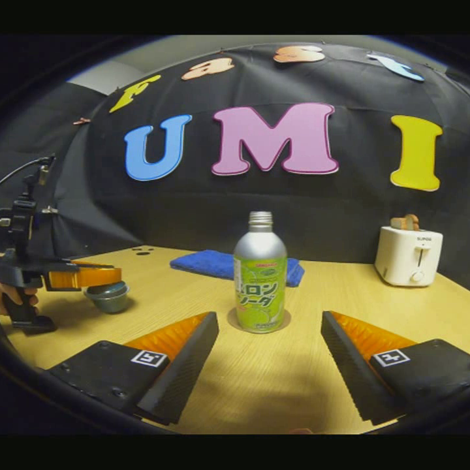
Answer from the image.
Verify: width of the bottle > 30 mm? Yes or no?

Yes.

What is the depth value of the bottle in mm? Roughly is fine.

~238 mm.

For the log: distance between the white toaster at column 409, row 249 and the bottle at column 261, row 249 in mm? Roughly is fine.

~343 mm.

